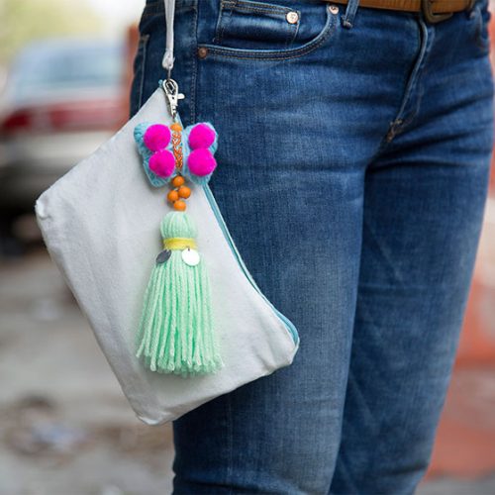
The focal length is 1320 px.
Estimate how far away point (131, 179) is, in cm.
105.0
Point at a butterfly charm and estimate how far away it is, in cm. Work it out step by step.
Position in the image: (176, 151)
Endpoints: (138, 148), (213, 155)
Apparent size = √((213 − 138)² + (155 − 148)²) = 75 px
True size ≈ 5.9 cm
Distance = focal length × true size / apparent size = 1320 × 5.9 / 75 = 103.8 cm
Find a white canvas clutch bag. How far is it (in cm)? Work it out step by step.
Position in the image: (122, 266)
Endpoints: (77, 165), (235, 388)
Apparent size = √((235 − 77)² + (388 − 165)²) = 273 px
True size ≈ 21.6 cm
Distance = focal length × true size / apparent size = 1320 × 21.6 / 273 = 104.4 cm
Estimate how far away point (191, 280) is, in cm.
102.5
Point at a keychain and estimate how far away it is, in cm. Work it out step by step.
Position in the image: (178, 257)
Endpoints: (169, 70), (178, 373)
Apparent size = √((178 − 169)² + (373 − 70)²) = 303 px
True size ≈ 23.6 cm
Distance = focal length × true size / apparent size = 1320 × 23.6 / 303 = 102.8 cm
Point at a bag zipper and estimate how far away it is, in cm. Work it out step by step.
Position in the image: (245, 267)
Endpoints: (203, 186), (296, 346)
Apparent size = √((296 − 203)² + (346 − 186)²) = 185 px
True size ≈ 14.6 cm
Distance = focal length × true size / apparent size = 1320 × 14.6 / 185 = 104.2 cm
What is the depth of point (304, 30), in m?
1.039
